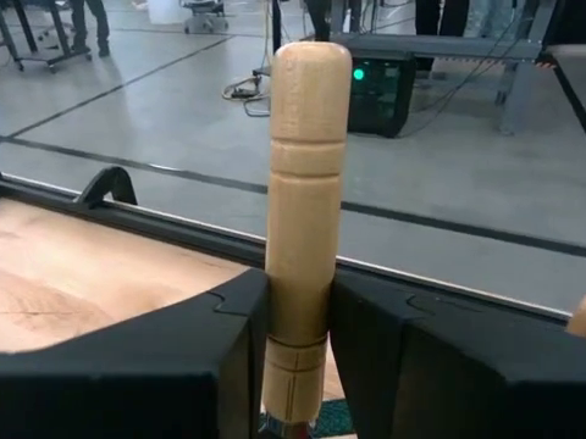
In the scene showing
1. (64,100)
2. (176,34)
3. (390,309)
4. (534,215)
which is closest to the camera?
(390,309)

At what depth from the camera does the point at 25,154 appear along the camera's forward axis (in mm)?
2486

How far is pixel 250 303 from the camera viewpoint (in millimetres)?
69

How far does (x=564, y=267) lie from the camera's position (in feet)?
5.411

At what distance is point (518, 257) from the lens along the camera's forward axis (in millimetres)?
1693

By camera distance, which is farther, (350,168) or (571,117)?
(571,117)

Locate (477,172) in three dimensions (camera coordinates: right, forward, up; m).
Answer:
(1.002, 2.253, 0.256)

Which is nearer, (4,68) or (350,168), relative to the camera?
(350,168)

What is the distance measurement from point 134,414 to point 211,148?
2.584 m

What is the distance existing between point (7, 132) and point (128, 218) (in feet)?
10.042

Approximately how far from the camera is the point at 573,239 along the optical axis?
5.872 ft

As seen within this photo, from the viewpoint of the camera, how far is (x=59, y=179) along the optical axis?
2.223 metres

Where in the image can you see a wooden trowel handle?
[299,183]

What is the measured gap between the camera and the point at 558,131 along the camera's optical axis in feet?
8.777

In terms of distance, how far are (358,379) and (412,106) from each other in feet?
10.402

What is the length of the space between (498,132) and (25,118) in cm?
340.2

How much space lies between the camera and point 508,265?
1659 mm

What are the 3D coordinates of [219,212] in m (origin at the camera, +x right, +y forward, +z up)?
(-0.369, 1.948, 0.033)
